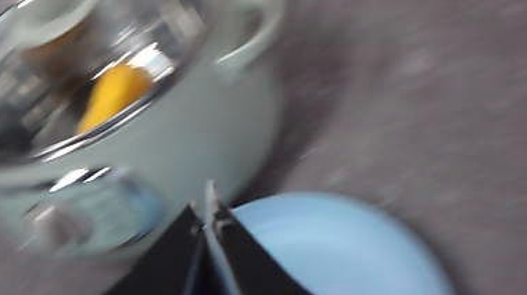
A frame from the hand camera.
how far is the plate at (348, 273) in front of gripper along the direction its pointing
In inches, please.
~8.3 inches

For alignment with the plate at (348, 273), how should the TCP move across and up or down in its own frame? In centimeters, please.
9.0 centimeters right / 17.3 centimeters down

